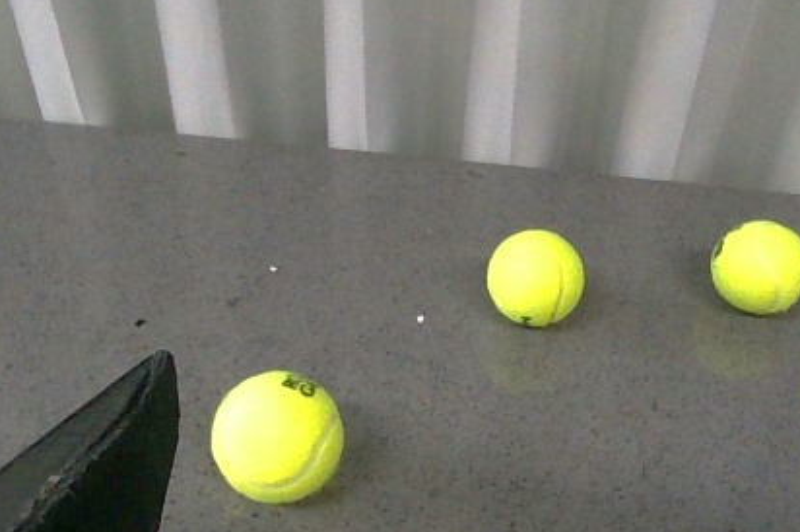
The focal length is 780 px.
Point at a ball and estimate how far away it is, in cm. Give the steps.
Position in the image: (276, 430)
Edge pixels: (213, 459), (339, 417)
Apparent span = √((339 - 213)² + (459 - 417)²) = 133 px
Real span ≈ 6.5 cm
Distance from the camera = focal length · real span / apparent span = 780 · 6.5 / 133 = 38.1 cm
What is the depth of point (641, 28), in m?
0.672
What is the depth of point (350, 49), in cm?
69.6
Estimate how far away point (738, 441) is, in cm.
45.6
